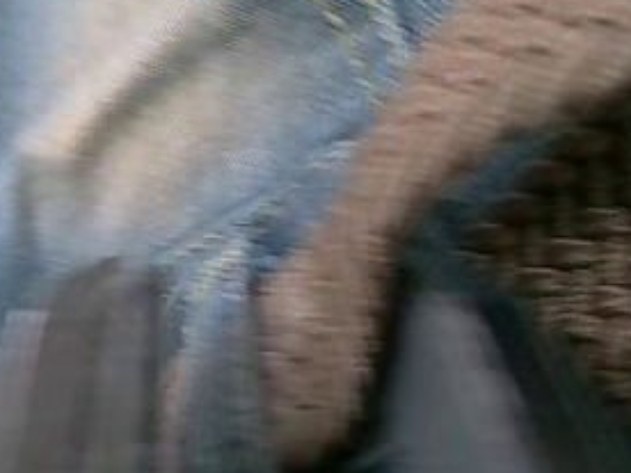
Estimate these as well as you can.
point (x=494, y=316) depth - 7.6 centimetres
point-to-point distance point (x=90, y=469)–point (x=545, y=419) - 3.3 centimetres
point (x=545, y=419) range from camera - 6.7 centimetres
point (x=90, y=469)-point (x=398, y=362) closer to camera - point (x=90, y=469)
point (x=8, y=222) or point (x=163, y=195) farther away - point (x=8, y=222)
point (x=545, y=375) depth - 7.1 centimetres
